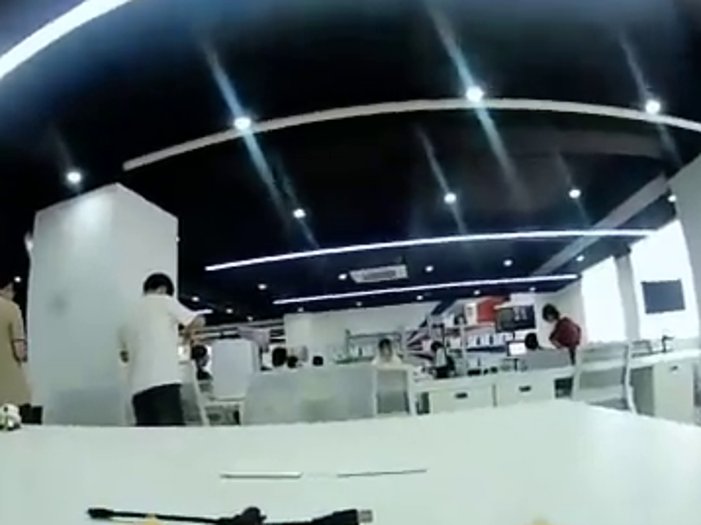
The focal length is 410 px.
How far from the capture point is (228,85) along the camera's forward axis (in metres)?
2.83

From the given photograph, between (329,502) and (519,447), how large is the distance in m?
0.33

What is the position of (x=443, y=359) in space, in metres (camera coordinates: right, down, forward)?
(1.255, 1.274, 5.318)

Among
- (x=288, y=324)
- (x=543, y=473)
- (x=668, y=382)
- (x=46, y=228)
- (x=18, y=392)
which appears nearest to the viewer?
(x=543, y=473)

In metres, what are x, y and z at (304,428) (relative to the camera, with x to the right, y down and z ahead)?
(-0.125, 0.445, 1.045)

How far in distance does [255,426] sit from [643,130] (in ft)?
14.13

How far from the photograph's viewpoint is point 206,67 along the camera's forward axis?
2590mm

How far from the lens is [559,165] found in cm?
411.0

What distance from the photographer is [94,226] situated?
113.74 inches

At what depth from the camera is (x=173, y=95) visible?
9.132 ft

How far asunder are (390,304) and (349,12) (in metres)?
4.02

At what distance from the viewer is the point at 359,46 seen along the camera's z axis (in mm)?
2606

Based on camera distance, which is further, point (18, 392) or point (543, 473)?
point (18, 392)

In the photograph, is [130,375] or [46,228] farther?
[46,228]

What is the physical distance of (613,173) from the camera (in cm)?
414.7

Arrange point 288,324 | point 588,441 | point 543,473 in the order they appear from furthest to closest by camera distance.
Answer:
point 288,324 > point 588,441 > point 543,473

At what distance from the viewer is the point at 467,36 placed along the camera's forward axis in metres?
2.50

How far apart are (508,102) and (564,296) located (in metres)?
3.73

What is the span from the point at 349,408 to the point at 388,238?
4.53 m

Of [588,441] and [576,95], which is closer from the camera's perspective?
[588,441]

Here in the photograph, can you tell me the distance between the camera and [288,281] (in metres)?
5.57

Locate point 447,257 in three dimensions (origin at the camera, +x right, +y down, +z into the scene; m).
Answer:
(1.314, -0.088, 5.523)

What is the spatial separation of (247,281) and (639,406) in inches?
192.38
